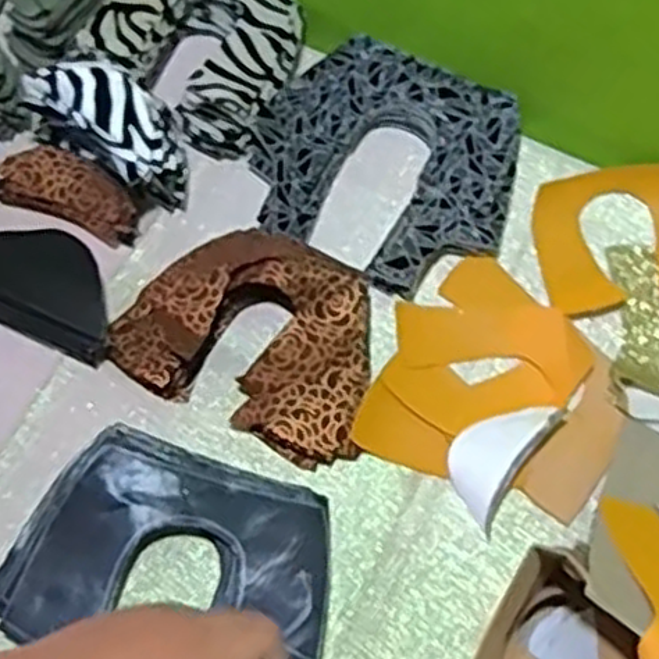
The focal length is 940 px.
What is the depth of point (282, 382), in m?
0.63
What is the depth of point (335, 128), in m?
0.69
